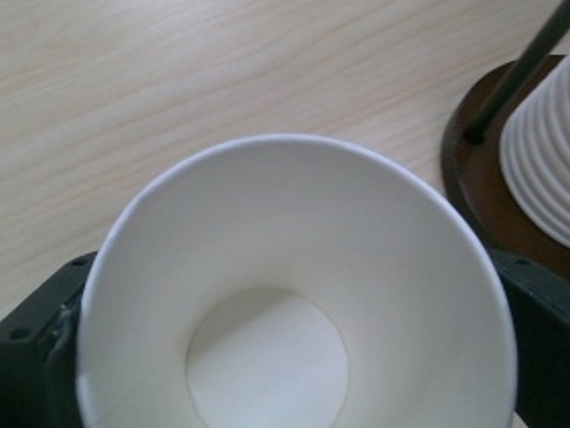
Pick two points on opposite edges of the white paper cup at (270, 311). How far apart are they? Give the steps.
True size: about 7.1 cm
Edges: (84, 311), (508, 311)
Size in the image = 508 - 84 = 424 px
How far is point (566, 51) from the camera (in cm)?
19.9
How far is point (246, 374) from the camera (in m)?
0.14
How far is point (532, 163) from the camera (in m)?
0.15
